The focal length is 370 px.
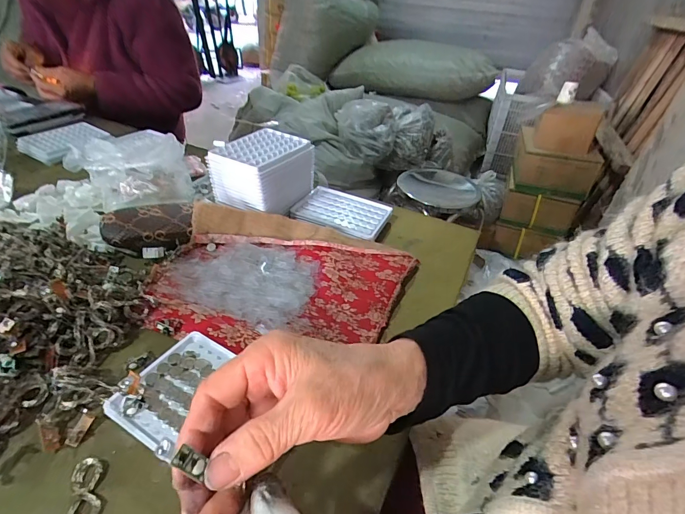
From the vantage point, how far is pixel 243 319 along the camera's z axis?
38.1 centimetres

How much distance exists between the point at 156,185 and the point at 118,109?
71.0 cm

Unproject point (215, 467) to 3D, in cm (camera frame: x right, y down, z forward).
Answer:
(-6.0, 10.0, 17.3)

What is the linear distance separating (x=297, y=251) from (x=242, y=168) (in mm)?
129

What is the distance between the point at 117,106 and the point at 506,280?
1.119m

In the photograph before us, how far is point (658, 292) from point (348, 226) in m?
0.365

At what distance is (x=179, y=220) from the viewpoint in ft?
1.526

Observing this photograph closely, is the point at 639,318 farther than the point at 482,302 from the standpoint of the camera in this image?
No

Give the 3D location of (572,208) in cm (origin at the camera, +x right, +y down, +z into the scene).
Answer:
(100.5, -21.0, 159.9)

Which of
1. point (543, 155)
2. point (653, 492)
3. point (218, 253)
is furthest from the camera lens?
point (543, 155)

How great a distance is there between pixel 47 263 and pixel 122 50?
84.4cm

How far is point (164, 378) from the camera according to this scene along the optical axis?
0.311 metres

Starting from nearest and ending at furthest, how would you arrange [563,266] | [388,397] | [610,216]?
[388,397] → [563,266] → [610,216]

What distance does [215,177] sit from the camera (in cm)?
50.7

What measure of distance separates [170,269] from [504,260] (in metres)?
1.391

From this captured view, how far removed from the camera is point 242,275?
1.390 feet

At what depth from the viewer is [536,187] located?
1.551 meters

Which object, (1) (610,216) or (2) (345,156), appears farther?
(2) (345,156)

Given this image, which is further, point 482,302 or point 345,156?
point 345,156

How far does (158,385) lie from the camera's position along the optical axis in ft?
1.005

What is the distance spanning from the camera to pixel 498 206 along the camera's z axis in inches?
67.45

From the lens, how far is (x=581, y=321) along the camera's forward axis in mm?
275

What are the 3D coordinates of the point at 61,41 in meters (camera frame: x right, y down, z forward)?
(-0.726, -0.556, 0.949)
